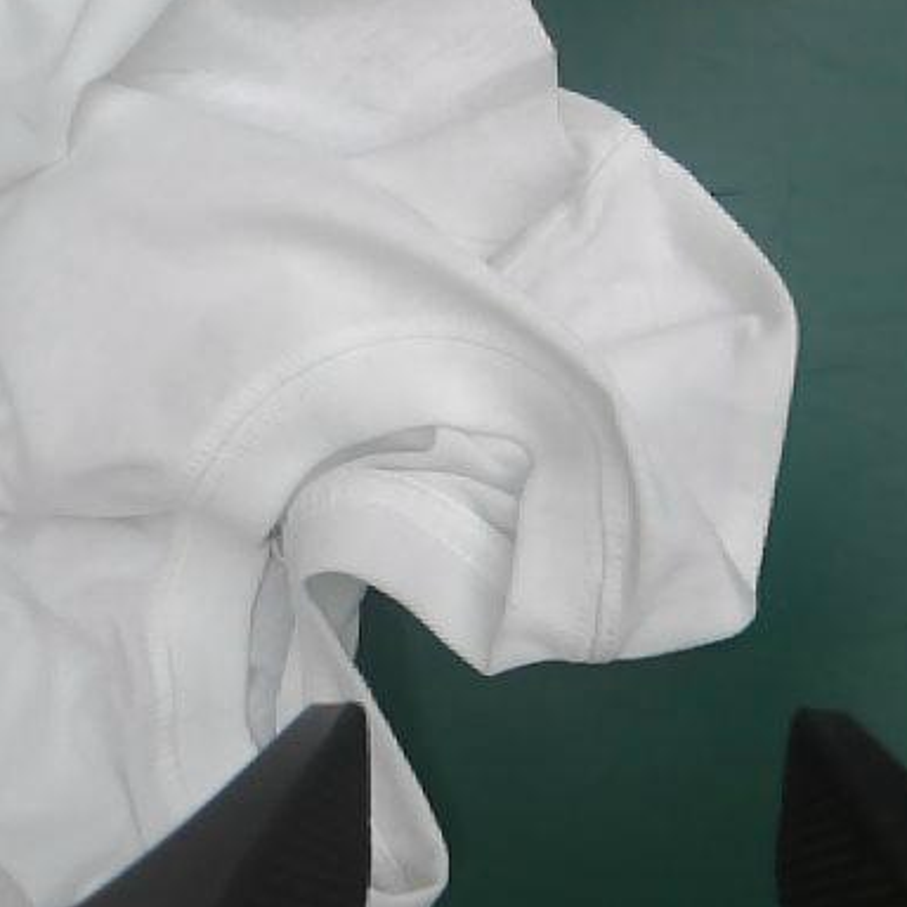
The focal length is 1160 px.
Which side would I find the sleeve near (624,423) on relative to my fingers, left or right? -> Right.
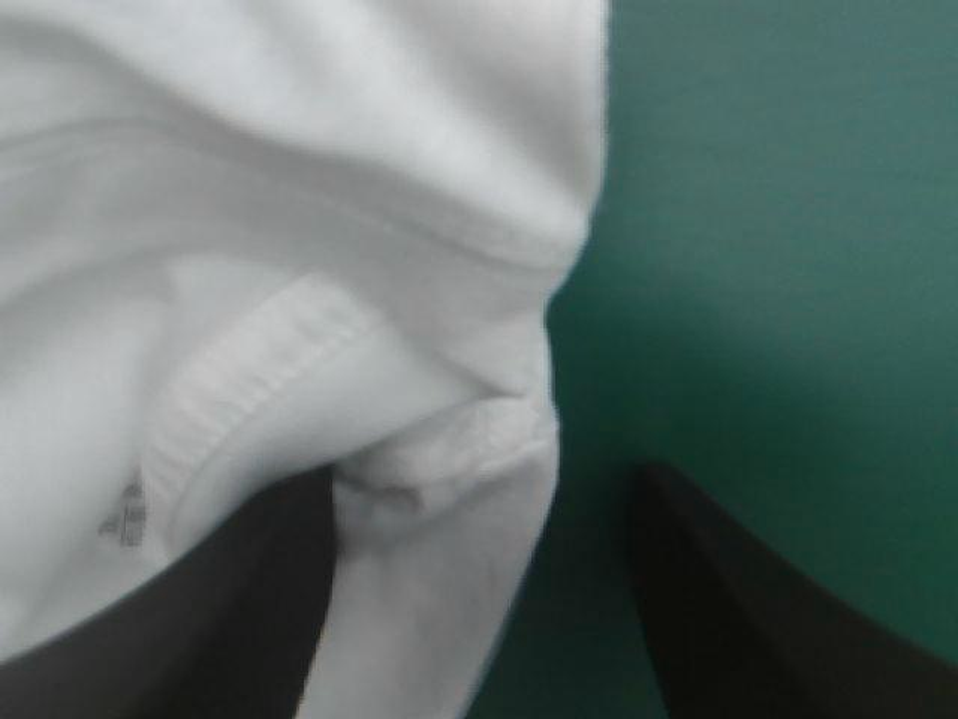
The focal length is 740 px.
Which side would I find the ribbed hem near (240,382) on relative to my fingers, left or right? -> Left.
